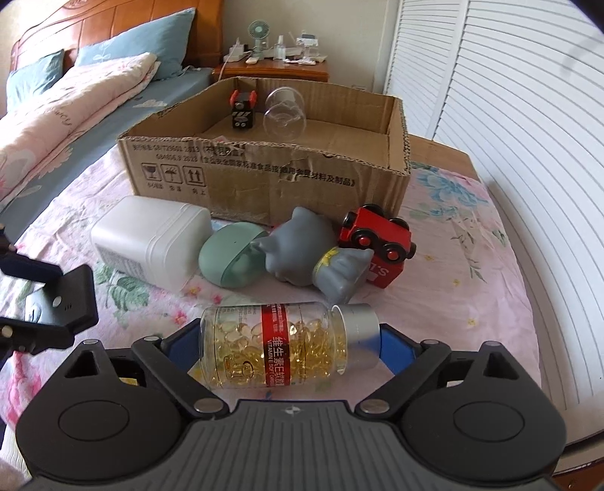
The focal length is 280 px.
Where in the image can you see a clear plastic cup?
[285, 111]

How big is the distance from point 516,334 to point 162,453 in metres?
0.250

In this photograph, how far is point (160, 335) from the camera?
17.0cm

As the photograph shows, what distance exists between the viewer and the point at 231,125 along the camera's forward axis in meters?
0.355

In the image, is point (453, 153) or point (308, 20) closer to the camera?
point (453, 153)

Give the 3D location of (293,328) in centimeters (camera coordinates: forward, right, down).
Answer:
(12.2, 0.1, 3.1)

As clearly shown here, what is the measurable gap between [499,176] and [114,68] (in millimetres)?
1306

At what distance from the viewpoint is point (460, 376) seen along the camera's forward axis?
75 mm

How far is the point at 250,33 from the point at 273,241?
4.270 ft

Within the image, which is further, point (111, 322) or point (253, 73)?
point (253, 73)

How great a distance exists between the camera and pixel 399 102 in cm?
30.0

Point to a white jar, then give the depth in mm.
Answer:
[151, 246], 167 mm

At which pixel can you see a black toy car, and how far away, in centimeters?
(242, 110), 31.6 centimeters

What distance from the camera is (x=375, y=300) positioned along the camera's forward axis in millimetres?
197

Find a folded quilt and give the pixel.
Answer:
(68,102)

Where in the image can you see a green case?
[230, 257]

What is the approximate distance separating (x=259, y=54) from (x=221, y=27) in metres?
0.242

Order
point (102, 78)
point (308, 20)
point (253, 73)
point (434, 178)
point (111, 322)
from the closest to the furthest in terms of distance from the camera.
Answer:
point (111, 322)
point (434, 178)
point (102, 78)
point (253, 73)
point (308, 20)

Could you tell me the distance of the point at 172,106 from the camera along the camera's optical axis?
0.264 m

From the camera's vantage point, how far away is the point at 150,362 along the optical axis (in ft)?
0.234

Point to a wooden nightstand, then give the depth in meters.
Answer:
(272, 70), 0.939 meters

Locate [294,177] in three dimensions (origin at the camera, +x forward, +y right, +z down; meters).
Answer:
(0.192, 0.002, -0.056)

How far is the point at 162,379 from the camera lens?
0.064 meters
